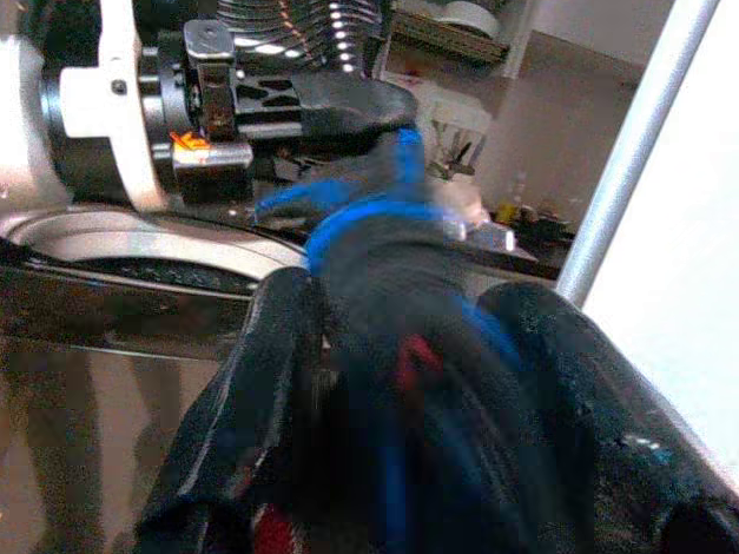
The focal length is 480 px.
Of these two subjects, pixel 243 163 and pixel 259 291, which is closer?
pixel 259 291

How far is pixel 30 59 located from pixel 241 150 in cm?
6.8

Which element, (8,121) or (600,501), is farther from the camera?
(8,121)

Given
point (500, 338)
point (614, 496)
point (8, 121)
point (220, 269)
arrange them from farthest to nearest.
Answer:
point (220, 269)
point (8, 121)
point (500, 338)
point (614, 496)

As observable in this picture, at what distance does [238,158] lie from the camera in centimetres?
15.5

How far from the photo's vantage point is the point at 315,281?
8.5 cm

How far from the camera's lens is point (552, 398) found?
0.220 ft

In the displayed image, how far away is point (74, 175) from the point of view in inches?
6.29

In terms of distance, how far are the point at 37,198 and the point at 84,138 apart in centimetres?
2.7

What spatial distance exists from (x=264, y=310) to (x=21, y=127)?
0.127 meters

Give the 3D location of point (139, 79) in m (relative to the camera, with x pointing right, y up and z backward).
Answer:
(-0.073, 0.063, -0.151)

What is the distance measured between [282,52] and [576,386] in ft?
1.579

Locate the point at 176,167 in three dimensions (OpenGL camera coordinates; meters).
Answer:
(-0.064, 0.036, -0.156)

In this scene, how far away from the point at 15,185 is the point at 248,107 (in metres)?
0.078

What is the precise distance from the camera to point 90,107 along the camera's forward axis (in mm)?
150

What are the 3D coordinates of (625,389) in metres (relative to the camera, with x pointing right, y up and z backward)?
(0.033, -0.015, -0.062)

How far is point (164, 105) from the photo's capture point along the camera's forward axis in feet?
0.496

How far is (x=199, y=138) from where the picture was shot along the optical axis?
6.09 inches

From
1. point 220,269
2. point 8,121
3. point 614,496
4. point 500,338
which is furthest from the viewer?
point 220,269

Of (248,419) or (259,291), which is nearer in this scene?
(248,419)

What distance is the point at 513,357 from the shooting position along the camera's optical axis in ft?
0.248

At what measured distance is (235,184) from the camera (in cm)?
16.0

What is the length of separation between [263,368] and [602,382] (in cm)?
4.5
